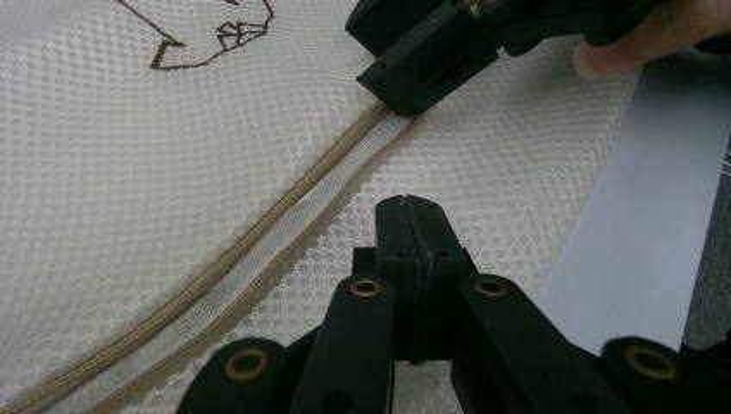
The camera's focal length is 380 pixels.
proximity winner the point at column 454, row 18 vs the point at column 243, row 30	the point at column 454, row 18
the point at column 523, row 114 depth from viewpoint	0.137 m
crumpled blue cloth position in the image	no crumpled blue cloth visible
